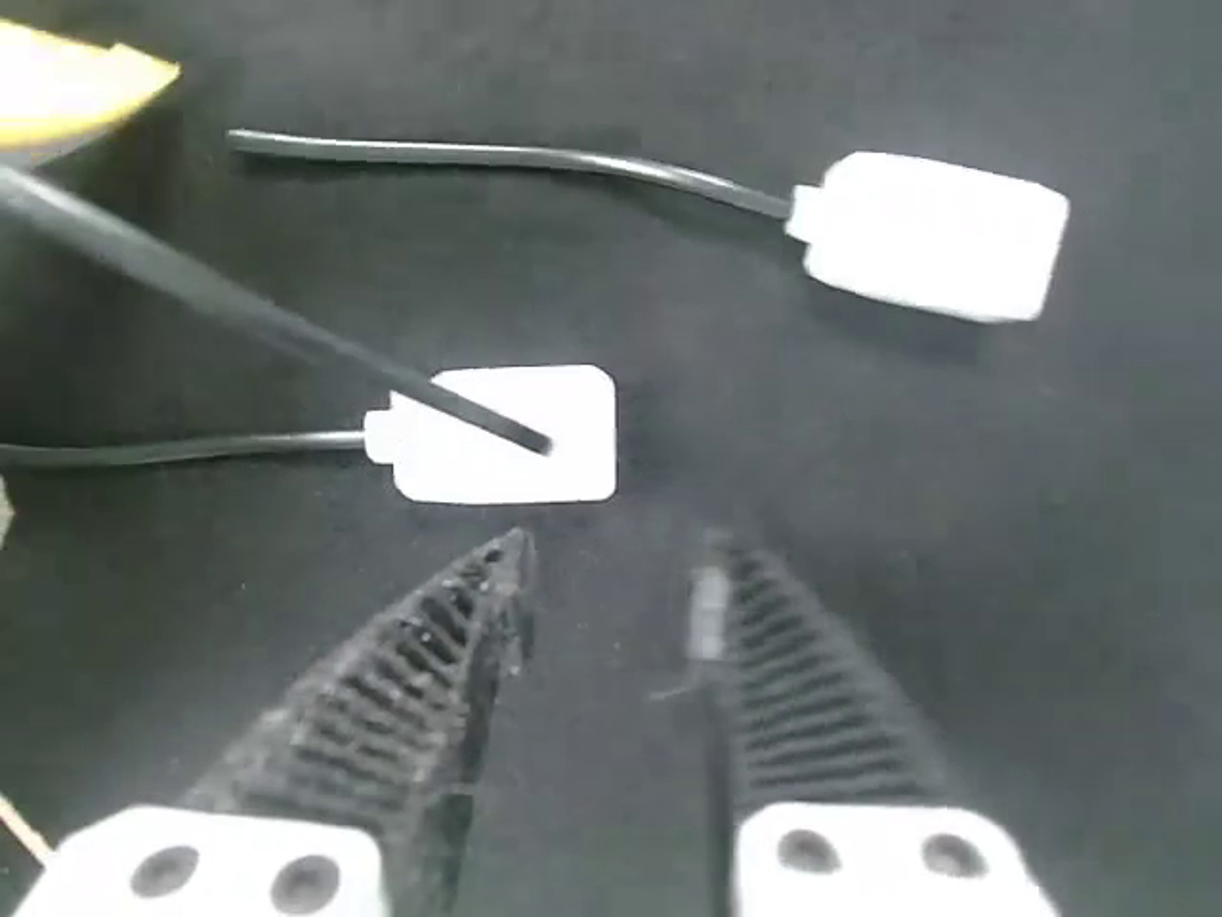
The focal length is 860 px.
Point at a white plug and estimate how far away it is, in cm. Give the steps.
Position in the image: (905, 230)
Endpoints: (793, 205), (1052, 262)
Apparent size = √((1052 - 793)² + (262 - 205)²) = 265 px
True size ≈ 6.0 cm
Distance = focal length · true size / apparent size = 860 · 6.0 / 265 = 19.5 cm
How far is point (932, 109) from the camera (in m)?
0.21
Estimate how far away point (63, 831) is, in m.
0.21
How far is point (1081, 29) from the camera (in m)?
0.22
